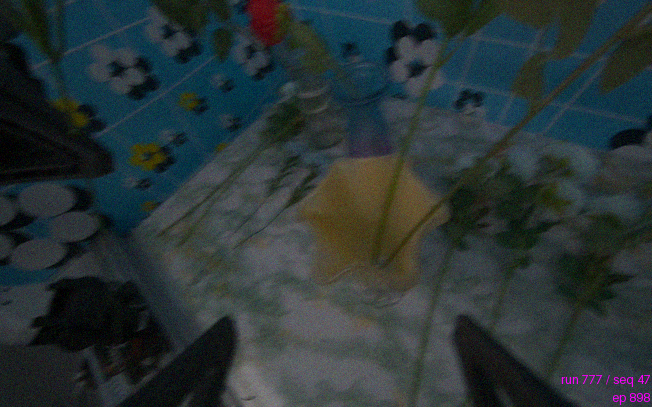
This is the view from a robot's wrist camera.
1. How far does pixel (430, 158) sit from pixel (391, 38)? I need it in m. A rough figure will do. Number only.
0.30
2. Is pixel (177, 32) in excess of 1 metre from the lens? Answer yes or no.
no
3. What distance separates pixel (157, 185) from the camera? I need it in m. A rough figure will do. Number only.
0.65
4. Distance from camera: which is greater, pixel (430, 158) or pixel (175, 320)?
pixel (430, 158)
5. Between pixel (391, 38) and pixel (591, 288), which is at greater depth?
pixel (391, 38)
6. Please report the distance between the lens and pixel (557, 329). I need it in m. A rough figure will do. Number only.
0.33
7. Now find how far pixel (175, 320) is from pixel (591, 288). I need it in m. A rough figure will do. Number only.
0.69
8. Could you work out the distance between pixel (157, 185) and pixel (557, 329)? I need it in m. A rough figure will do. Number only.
0.92
